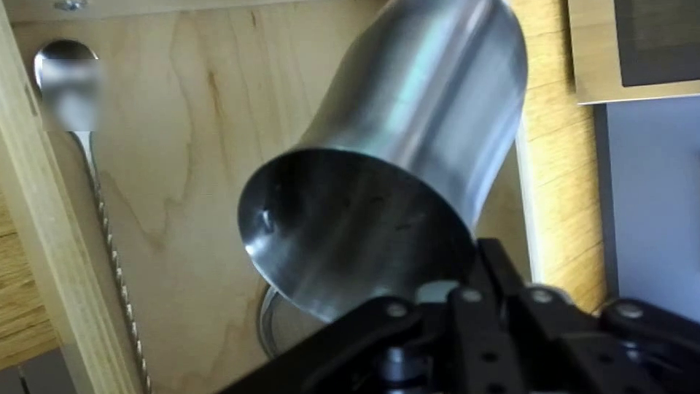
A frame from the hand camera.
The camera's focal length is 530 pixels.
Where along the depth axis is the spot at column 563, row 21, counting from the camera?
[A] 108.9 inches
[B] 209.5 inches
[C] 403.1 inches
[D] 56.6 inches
[D]
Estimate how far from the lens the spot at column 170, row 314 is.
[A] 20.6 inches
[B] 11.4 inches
[B]
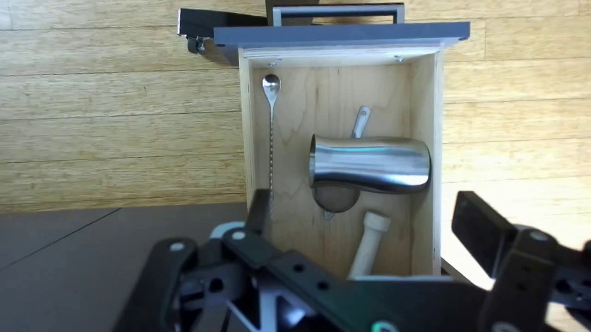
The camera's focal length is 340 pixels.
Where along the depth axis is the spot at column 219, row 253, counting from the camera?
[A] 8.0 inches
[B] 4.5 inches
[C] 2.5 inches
[B]
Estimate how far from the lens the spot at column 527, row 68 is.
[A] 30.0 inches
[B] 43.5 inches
[B]
